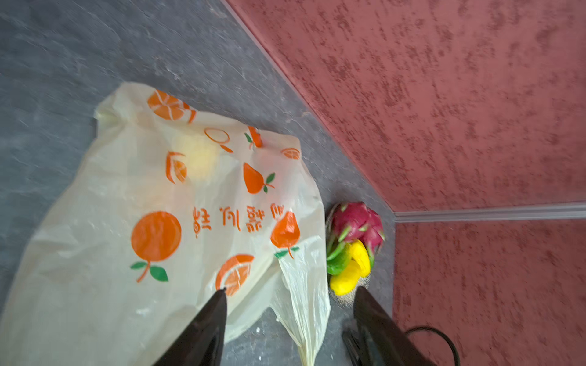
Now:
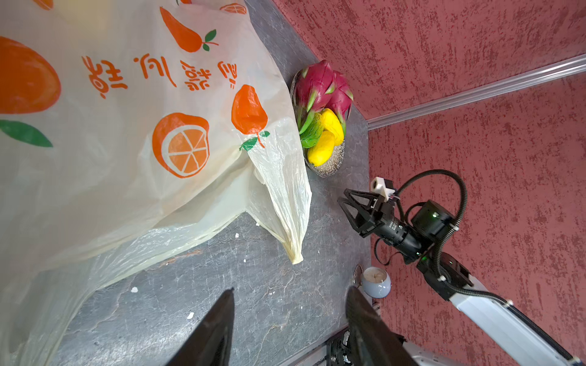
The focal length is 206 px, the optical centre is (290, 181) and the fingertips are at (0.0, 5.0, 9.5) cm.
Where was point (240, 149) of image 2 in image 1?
[273, 257]
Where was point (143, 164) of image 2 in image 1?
[208, 293]
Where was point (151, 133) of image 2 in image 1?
[217, 271]
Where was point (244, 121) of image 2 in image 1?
[280, 237]
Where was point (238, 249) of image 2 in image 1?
[256, 344]
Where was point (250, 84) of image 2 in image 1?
[292, 211]
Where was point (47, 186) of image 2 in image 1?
[158, 310]
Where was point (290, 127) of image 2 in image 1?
[318, 245]
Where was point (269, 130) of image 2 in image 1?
[299, 246]
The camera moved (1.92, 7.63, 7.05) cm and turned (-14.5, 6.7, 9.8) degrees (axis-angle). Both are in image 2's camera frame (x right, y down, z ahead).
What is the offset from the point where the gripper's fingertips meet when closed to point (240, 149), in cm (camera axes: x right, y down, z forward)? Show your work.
Match in image 1: (273, 257)
Lens distortion: small, but non-square pixels can throw off triangulation
Estimated depth ≈ 23.3 cm
Right of the camera ≈ -5.7 cm
Down from the camera ≈ -3.4 cm
Offset = (right, down, depth) − fingertips = (-5.7, -3.4, 23.3) − (0.0, 5.0, 9.5) = (-5.7, -8.4, 13.8) cm
Would closing now pinch that exact spot? no
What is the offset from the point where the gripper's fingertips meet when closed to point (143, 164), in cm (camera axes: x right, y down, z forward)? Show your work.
Match in image 1: (208, 293)
Lens distortion: small, but non-square pixels can throw off triangulation
Estimated depth ≈ 15.0 cm
Right of the camera = (x − centre x) × depth ÷ focal length = (143 − 290) × 15.0 ÷ 206 = -10.7 cm
Down from the camera = (y − centre y) × depth ÷ focal length = (164 − 181) × 15.0 ÷ 206 = -1.2 cm
Offset = (right, down, depth) − fingertips = (-10.7, -1.2, 15.0) − (0.0, 5.0, 9.5) = (-10.7, -6.2, 5.5) cm
Would closing now pinch that exact spot? no
